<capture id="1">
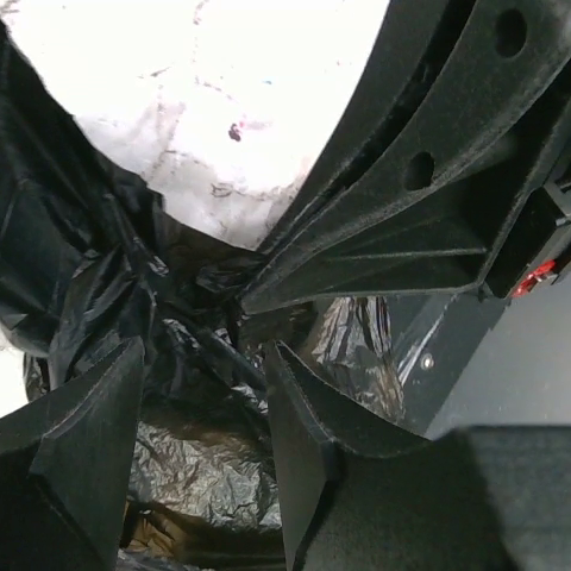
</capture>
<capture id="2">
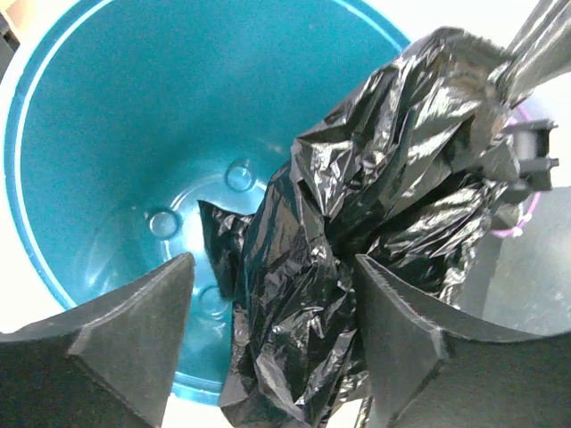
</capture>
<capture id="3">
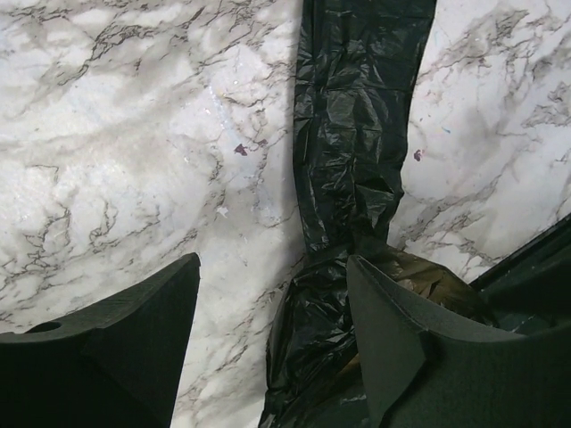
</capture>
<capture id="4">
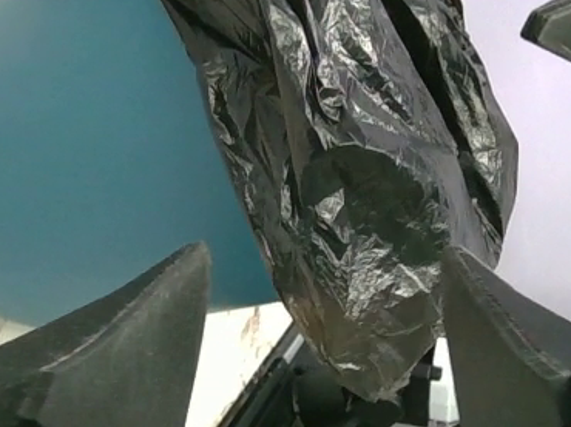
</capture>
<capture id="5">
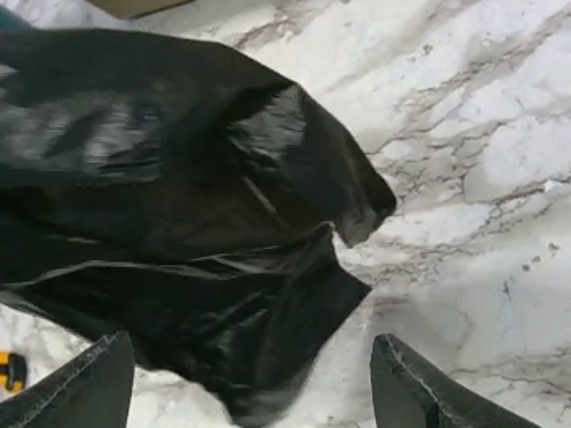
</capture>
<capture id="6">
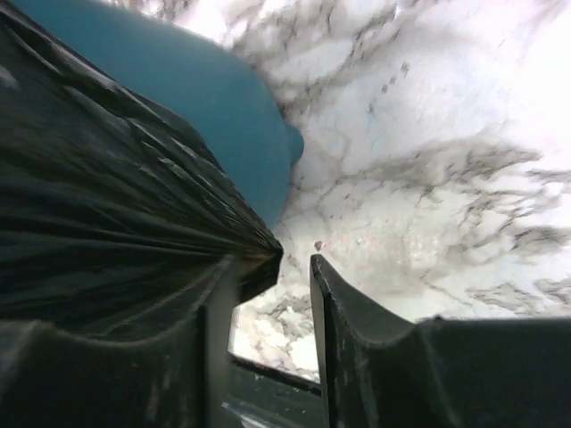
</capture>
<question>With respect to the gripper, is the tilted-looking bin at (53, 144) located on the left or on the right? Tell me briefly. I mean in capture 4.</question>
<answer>Looks like left.</answer>
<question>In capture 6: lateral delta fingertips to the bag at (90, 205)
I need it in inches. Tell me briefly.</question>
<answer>For the bag at (90, 205): 2.9 inches to the left.</answer>
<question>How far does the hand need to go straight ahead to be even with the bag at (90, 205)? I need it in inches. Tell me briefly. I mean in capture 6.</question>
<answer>The bag at (90, 205): 0.4 inches.</answer>
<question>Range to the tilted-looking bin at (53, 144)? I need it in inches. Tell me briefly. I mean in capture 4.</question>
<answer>9.3 inches, roughly.</answer>
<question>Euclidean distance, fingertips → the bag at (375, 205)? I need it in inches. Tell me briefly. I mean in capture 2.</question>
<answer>Looks like 1.9 inches.</answer>
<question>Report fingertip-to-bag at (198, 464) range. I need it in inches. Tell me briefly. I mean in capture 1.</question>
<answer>2.7 inches from the fingertips.</answer>
